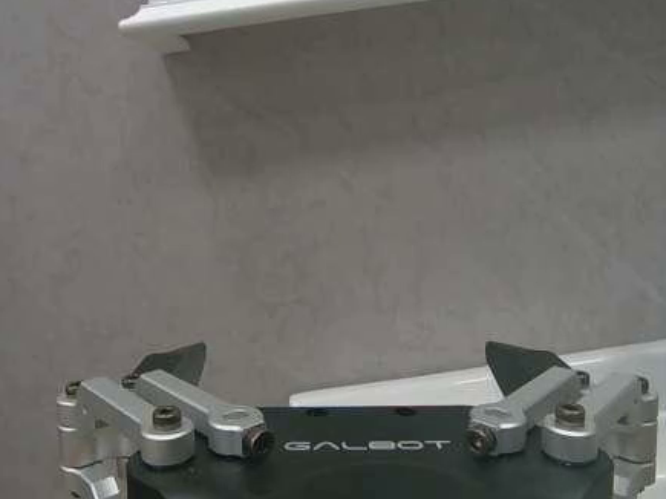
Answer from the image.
Need depth of the surface at column 630, row 158 from the camera.
~0.617 m.

Is the surface at column 427, row 314 less than 0.26 m away from where the picture was taken?
No.

The surface at column 616, row 144 is less than 0.86 m from camera, true?
Yes.

